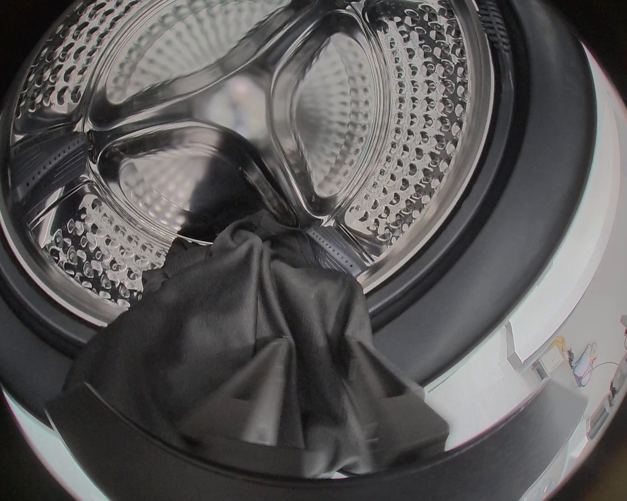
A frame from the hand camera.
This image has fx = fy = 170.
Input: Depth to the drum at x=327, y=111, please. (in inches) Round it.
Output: 9in
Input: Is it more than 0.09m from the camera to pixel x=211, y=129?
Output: Yes
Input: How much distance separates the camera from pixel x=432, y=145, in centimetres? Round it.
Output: 19cm
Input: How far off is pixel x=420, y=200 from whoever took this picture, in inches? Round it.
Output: 9in
